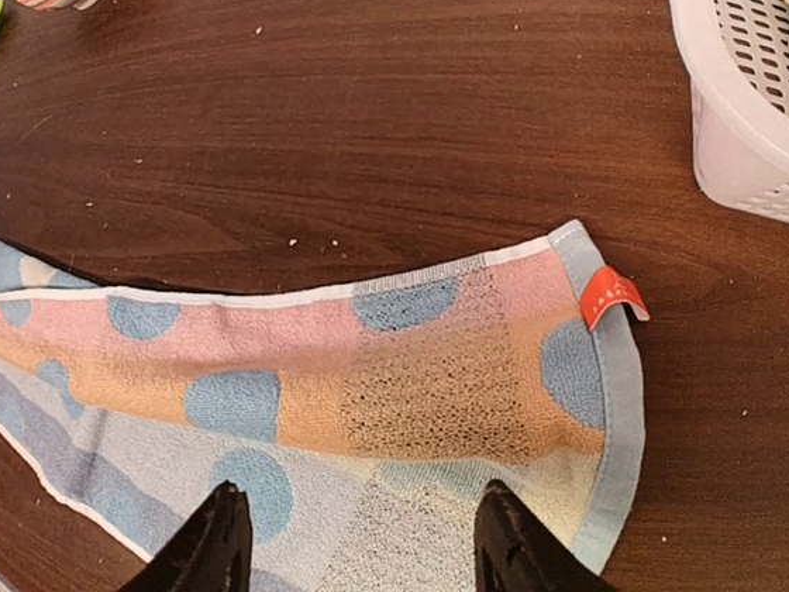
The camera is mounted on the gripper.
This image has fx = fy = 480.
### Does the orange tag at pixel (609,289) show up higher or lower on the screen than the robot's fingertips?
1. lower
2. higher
2

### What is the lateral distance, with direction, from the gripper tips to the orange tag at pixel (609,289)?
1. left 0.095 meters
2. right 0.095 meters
2

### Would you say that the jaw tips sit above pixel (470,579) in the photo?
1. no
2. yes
2

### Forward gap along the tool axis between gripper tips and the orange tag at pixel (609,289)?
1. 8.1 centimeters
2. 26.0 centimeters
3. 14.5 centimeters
1

